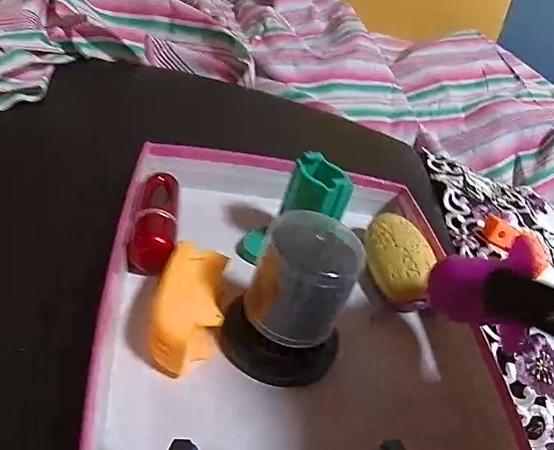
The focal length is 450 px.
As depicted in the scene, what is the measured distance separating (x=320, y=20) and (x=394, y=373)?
710 millimetres

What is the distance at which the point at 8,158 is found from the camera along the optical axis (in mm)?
290

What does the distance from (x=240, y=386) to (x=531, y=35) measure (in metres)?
1.080

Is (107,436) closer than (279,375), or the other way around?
(107,436)

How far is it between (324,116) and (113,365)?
0.378 m

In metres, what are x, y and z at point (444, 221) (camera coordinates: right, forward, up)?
(0.150, 0.391, 0.007)

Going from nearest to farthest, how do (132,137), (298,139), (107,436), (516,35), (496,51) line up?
(107,436), (132,137), (298,139), (496,51), (516,35)

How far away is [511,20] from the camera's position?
0.881m

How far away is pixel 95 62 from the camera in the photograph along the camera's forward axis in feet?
1.516

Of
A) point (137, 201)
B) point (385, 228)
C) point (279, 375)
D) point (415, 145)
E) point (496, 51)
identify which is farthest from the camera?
point (496, 51)

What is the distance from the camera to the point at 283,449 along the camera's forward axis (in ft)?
0.561

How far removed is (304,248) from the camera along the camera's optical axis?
18.2cm

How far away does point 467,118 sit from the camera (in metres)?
0.713

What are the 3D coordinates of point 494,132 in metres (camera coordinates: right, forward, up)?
(0.359, 0.690, 0.172)

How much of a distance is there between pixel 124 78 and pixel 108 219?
0.240m

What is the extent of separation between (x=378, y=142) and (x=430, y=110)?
287 mm

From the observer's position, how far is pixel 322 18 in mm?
770

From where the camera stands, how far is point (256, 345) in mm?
196

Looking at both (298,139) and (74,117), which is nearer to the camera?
(74,117)

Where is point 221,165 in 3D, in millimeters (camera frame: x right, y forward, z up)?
(-37, 298, 41)

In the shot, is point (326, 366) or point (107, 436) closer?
point (107, 436)

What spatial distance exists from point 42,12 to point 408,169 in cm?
47.9

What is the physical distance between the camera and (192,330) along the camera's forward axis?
17.9cm
